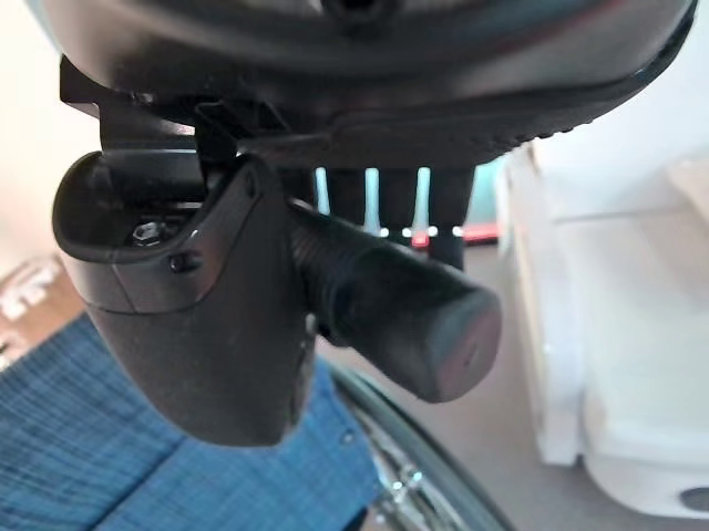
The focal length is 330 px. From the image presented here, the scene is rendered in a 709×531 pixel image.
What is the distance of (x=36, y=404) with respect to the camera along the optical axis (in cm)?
14.8

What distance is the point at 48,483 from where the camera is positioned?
16.0 cm

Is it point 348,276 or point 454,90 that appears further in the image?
point 348,276

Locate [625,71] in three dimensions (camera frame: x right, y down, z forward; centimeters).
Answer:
(4.2, -3.1, 5.1)

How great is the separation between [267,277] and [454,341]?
4.2 centimetres

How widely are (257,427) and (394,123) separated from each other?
0.073 m

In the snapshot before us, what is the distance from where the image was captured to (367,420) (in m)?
0.340

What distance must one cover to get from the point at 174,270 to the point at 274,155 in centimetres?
4.5

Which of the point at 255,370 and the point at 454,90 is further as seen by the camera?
the point at 255,370

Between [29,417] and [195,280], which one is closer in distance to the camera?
[195,280]

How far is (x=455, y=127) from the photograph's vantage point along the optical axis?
0.062m

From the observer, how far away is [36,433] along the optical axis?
0.153m

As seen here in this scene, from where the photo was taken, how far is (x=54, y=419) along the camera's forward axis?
0.156 m

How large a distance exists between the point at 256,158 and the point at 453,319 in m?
0.052

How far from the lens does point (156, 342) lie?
0.060m

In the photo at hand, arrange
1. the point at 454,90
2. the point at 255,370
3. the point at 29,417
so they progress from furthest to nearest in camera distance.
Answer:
the point at 29,417, the point at 255,370, the point at 454,90

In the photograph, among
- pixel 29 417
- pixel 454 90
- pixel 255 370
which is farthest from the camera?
pixel 29 417

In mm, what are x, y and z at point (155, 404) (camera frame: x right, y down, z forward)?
(-42, 27, 70)

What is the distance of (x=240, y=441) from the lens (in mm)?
79

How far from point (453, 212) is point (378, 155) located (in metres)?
0.055

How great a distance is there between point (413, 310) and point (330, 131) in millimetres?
41

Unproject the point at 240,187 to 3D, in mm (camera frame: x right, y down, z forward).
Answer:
(-21, -17, 62)

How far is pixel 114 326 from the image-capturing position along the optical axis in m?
0.058
